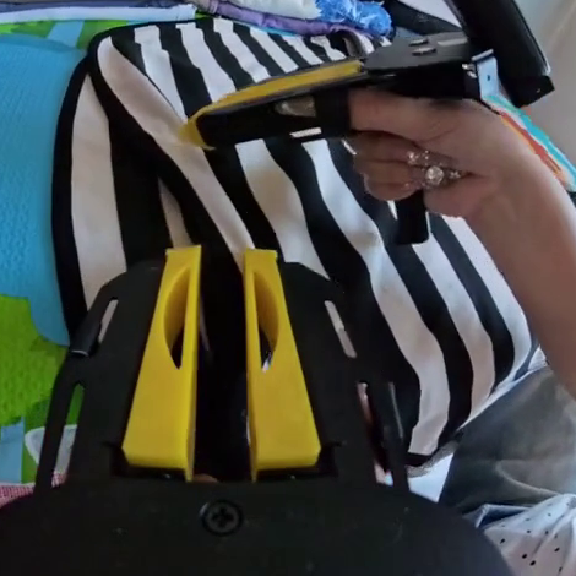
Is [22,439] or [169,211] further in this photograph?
[169,211]

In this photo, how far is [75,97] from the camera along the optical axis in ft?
1.009

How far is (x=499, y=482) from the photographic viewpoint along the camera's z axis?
554 mm

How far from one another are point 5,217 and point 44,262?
0.059 metres

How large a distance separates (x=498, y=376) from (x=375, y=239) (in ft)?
0.685

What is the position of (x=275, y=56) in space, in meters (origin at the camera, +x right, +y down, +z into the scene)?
(-0.011, -0.421, 0.547)

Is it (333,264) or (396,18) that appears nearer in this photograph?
(333,264)

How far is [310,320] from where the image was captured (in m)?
0.094

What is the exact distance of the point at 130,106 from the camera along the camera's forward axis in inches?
12.57

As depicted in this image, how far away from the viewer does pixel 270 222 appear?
304 millimetres

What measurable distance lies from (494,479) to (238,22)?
1100mm

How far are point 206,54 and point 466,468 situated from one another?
939 millimetres

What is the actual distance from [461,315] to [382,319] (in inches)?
4.18

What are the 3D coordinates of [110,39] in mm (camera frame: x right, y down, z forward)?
(-263, -380, 395)

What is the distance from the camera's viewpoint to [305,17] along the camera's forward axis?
0.655 metres

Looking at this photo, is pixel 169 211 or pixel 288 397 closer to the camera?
pixel 288 397

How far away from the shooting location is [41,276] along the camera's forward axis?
205 millimetres

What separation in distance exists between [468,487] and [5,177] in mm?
886

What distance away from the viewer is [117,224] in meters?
0.250

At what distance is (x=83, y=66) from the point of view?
348mm

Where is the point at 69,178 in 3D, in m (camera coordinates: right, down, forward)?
(-0.190, -0.094, 0.252)

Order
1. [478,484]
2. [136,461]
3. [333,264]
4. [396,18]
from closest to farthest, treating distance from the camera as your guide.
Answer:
[136,461]
[333,264]
[478,484]
[396,18]

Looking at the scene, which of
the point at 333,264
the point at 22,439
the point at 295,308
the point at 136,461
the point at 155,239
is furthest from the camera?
the point at 333,264
